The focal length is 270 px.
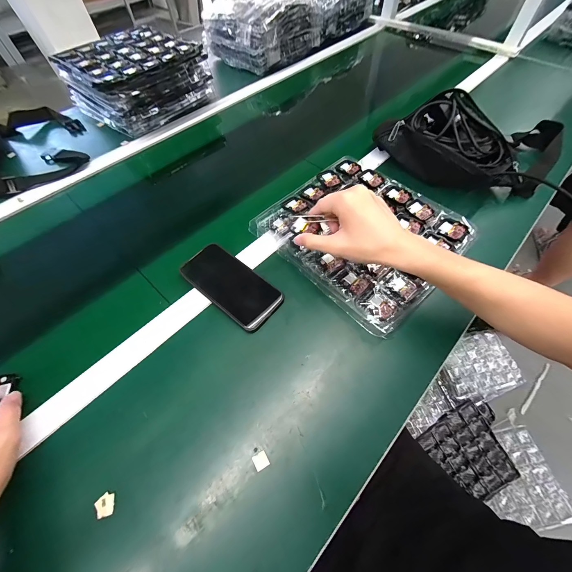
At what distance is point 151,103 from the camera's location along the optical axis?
0.64 meters

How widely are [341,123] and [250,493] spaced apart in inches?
53.28

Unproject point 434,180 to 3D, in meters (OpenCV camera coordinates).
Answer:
(0.298, -0.212, 0.537)

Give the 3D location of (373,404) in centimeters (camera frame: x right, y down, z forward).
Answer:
(10.8, 14.6, 33.2)

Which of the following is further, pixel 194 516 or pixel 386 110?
pixel 386 110

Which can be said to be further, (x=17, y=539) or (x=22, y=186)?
(x=22, y=186)

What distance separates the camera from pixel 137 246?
1352 mm

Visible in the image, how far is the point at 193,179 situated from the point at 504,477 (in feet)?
5.72

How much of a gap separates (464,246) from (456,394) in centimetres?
75.9

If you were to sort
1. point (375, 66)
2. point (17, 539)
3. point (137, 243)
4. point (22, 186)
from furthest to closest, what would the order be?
point (137, 243)
point (375, 66)
point (22, 186)
point (17, 539)

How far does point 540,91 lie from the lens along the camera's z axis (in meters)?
0.84

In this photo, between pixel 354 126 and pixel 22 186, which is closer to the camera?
pixel 22 186

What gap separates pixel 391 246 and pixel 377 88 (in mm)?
1233

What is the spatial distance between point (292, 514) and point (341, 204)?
0.34 m

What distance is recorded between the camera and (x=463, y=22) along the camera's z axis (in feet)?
4.87

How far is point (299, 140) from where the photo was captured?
1311 millimetres

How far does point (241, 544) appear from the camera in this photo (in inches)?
10.68

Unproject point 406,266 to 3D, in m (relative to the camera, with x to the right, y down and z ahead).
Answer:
(0.146, -0.023, 0.326)

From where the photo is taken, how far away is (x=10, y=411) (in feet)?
1.01

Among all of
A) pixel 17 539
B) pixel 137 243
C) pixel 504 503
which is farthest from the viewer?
pixel 137 243

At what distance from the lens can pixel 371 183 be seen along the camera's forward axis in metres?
0.50

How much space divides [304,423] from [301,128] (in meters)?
1.30

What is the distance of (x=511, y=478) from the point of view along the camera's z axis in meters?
0.82
